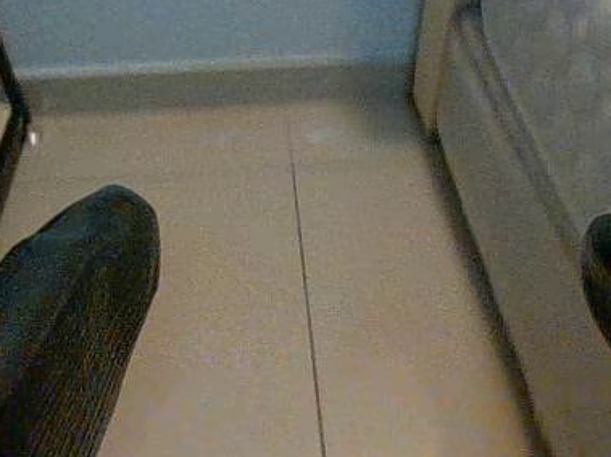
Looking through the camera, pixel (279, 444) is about 31.1 inches away.
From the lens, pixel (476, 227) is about 36.1 inches away.
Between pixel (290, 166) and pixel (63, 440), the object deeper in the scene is pixel (290, 166).
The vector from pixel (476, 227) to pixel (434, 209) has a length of 4.8 inches.
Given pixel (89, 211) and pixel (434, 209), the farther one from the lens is pixel (434, 209).
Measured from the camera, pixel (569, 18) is 23.9 inches away.
